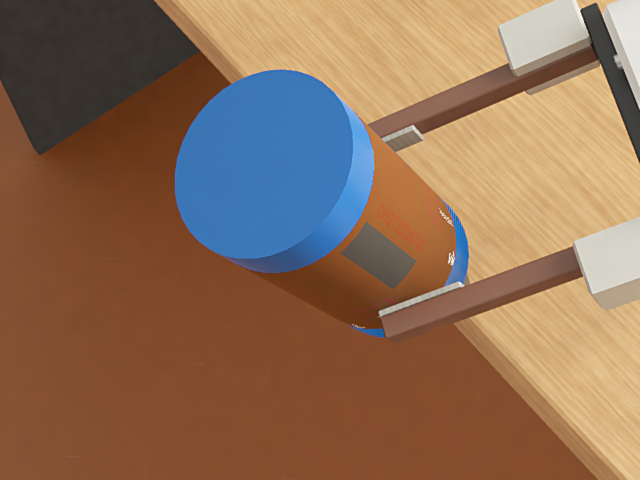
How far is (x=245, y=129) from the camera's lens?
30.9cm

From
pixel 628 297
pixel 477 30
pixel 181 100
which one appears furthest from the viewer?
pixel 181 100

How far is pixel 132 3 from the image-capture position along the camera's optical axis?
154.7cm

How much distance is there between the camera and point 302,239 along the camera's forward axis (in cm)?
29.0

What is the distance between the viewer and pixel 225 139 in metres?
0.311

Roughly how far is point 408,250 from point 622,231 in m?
0.065

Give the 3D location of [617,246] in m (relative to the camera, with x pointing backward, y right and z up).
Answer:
(-0.318, 0.089, -0.002)

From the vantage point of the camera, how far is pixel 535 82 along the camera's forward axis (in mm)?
359

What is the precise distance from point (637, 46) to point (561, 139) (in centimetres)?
30.2

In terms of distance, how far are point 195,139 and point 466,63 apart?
36.2 centimetres

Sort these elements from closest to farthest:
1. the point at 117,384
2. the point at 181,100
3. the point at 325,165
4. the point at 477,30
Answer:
the point at 325,165
the point at 477,30
the point at 117,384
the point at 181,100

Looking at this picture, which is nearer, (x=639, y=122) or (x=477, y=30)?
(x=639, y=122)

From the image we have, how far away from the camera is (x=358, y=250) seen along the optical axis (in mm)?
311

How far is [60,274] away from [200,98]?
0.365m

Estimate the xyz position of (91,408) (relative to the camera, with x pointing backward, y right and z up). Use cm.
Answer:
(-150.1, -32.2, -23.7)

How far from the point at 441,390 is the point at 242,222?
1.247 meters

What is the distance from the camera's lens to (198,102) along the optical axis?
1716mm

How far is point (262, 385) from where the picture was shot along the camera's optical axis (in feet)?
4.971

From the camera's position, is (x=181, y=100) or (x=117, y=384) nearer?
(x=117, y=384)

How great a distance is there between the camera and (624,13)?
331 millimetres

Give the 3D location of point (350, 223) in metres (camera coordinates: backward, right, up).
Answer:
(-0.299, 0.009, 0.005)

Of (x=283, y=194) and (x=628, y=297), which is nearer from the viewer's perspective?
(x=283, y=194)

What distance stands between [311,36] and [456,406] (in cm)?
94.2
